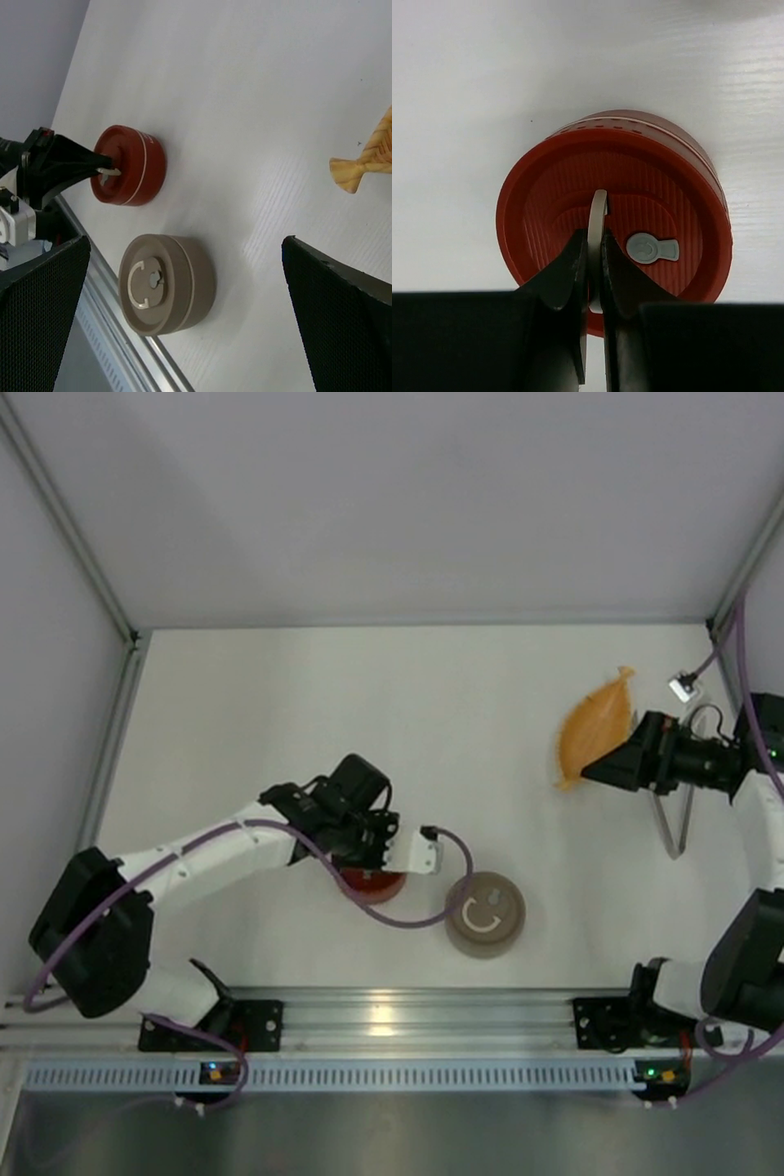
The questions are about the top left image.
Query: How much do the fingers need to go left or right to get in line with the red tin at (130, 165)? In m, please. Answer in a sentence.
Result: Lining my fingers up with the red tin at (130, 165) takes a sideways move of 0.078 meters left.
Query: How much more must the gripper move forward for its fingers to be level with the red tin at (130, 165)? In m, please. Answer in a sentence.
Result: The approach-axis offset between the TCP and the red tin at (130, 165) is 0.236 meters.
